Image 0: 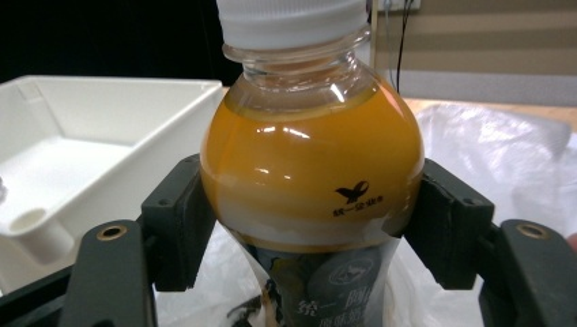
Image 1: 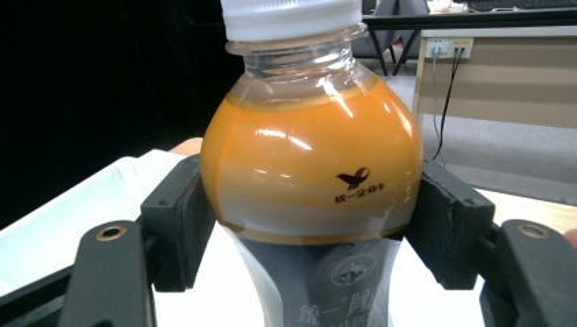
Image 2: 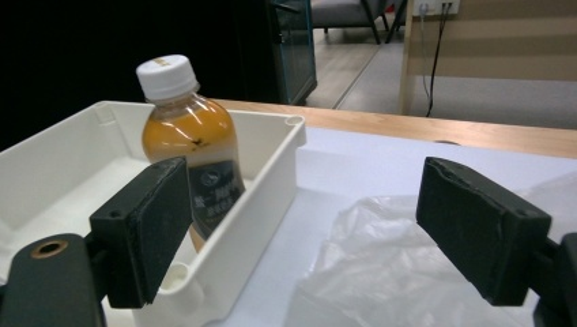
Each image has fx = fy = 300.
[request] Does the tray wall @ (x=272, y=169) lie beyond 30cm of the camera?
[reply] No.
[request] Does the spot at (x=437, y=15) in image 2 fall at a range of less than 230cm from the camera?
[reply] Yes.
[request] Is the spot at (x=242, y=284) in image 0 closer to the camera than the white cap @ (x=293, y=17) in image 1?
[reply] No.
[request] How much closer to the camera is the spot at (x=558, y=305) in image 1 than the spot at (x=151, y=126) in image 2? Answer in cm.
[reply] 12.9cm.
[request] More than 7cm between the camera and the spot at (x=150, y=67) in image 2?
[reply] Yes.
